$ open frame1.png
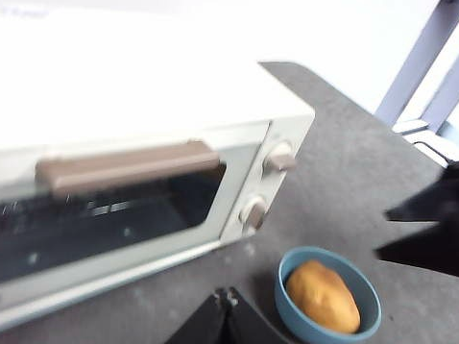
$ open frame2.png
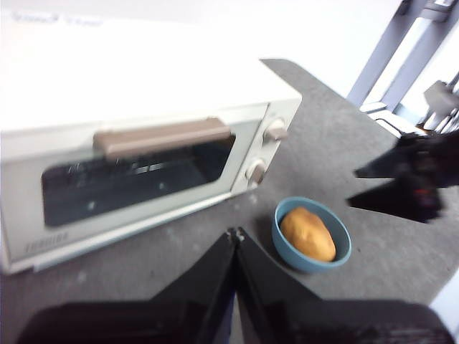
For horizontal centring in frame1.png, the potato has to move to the left.
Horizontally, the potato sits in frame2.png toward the right.
